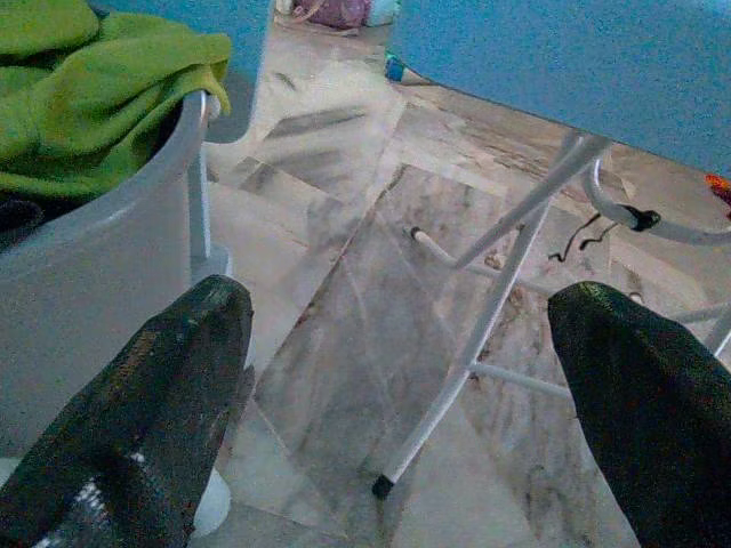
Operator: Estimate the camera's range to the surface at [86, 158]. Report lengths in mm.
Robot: About 282 mm.
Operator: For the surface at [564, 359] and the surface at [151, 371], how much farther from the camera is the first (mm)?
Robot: About 31 mm.
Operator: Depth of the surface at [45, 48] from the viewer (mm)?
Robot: About 275 mm.
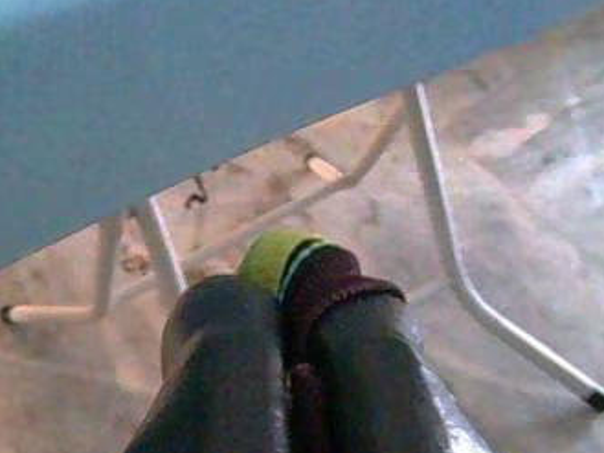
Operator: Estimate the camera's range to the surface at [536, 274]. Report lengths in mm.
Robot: About 1075 mm.
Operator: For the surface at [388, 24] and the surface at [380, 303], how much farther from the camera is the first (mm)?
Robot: About 51 mm.
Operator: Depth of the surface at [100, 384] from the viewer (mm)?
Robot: About 926 mm.
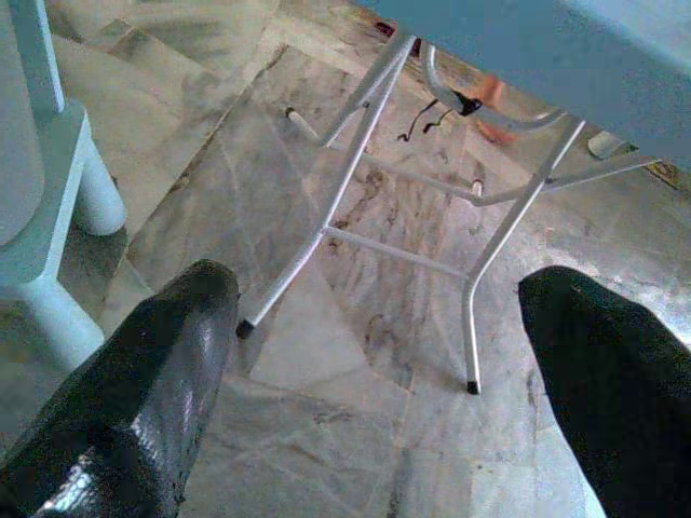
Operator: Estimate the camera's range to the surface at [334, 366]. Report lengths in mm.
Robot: About 848 mm.
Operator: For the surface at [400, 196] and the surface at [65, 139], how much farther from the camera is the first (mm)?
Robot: About 532 mm.
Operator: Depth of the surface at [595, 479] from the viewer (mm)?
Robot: About 74 mm.
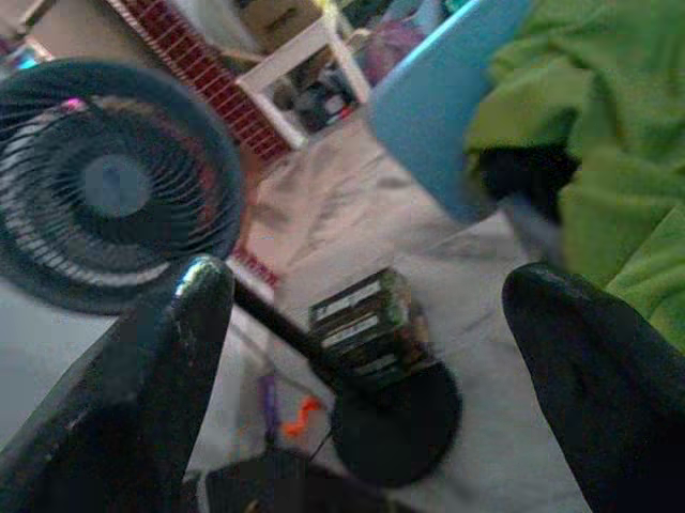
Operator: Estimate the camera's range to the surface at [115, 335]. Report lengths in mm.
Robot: About 66 mm.
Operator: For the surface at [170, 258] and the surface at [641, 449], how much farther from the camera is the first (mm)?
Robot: About 423 mm.
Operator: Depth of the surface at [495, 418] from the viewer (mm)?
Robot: About 814 mm.
